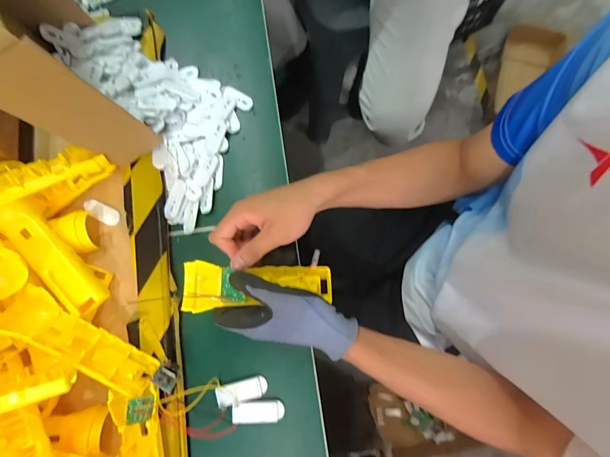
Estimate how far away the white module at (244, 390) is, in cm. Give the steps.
Edge pixels: (216, 400), (268, 384)
Actual span ≈ 6.3 cm
Span in pixels = sqrt((268 - 216)^2 + (400 - 384)^2) = 54 px
Focal length ≈ 310 px
Depth = focal length * actual span / span in pixels = 310 * 6.3 / 54 = 36.2 cm
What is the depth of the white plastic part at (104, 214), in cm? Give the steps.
Edge pixels: (83, 203), (119, 221)
Actual span ≈ 5.2 cm
Span in pixels = sqrt((119 - 83)^2 + (221 - 203)^2) = 40 px
Depth = focal length * actual span / span in pixels = 310 * 5.2 / 40 = 40.3 cm
